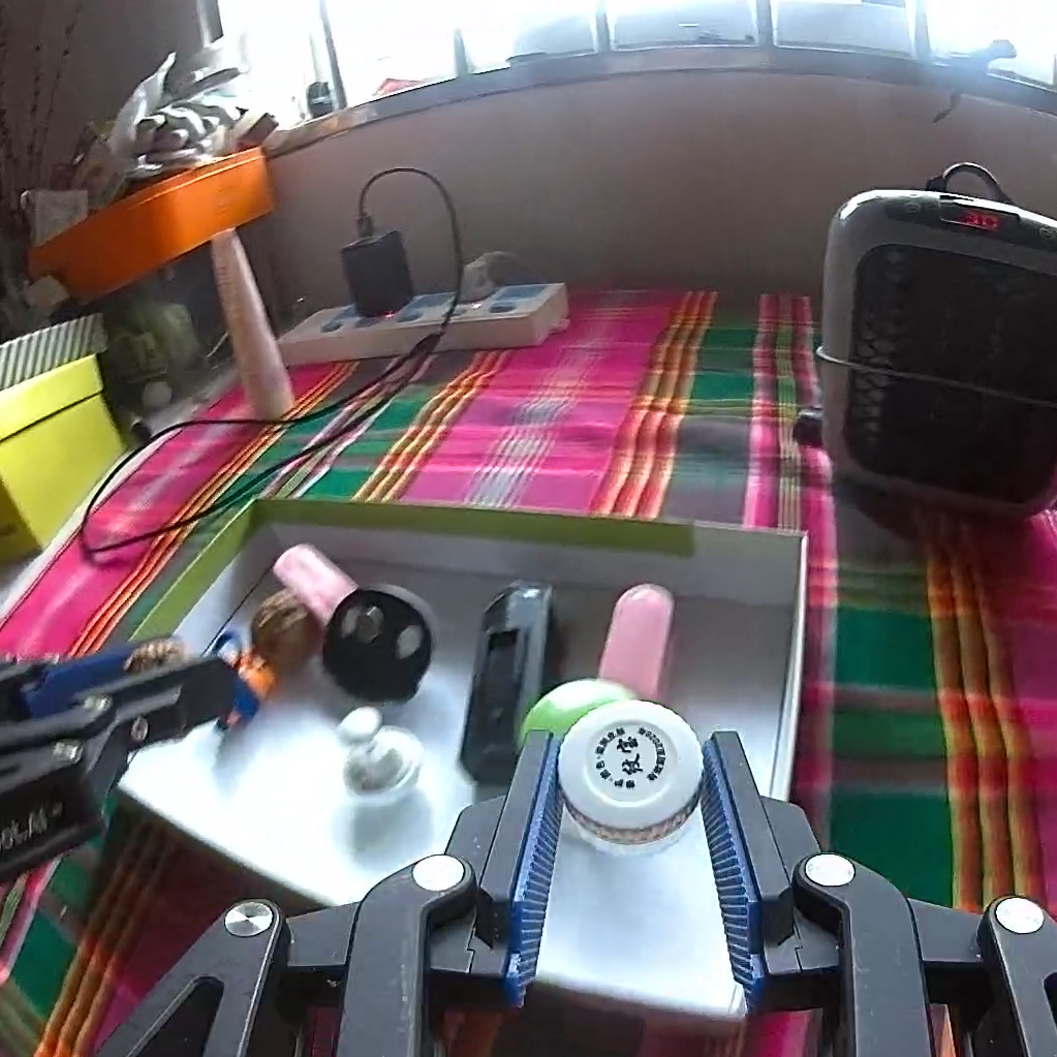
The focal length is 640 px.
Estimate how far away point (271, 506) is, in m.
0.258
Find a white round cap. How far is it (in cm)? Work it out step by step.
Pixel: (631, 763)
Edges: (559, 770), (701, 770)
Apparent span = 701 − 559 = 142 px
Actual span ≈ 2.5 cm
Depth = focal length × actual span / apparent span = 640 × 2.5 / 142 = 11.3 cm
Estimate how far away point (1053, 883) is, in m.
0.138
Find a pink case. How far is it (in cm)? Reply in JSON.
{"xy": [638, 636], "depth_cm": 18.9}
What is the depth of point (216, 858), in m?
0.139
